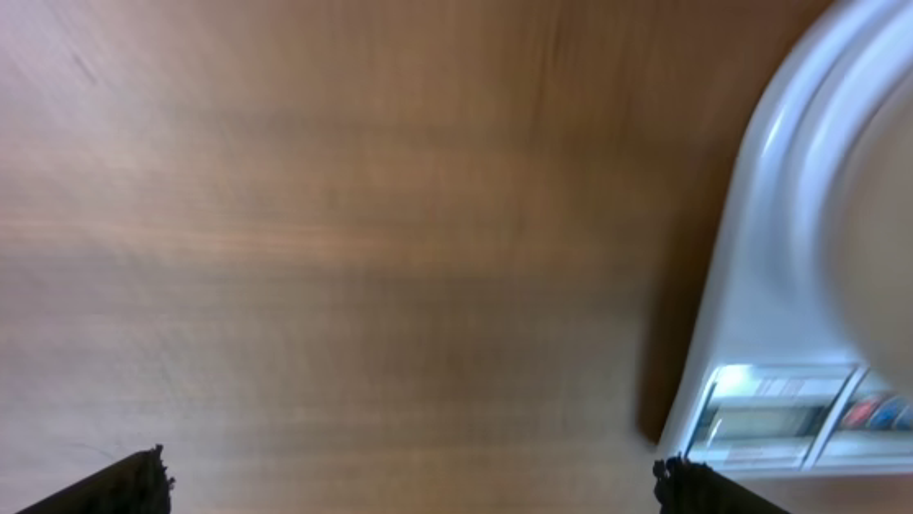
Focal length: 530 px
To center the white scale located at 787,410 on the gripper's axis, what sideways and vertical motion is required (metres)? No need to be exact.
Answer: right by 0.16 m and down by 0.08 m
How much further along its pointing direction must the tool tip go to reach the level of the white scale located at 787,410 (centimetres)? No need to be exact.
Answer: about 12 cm
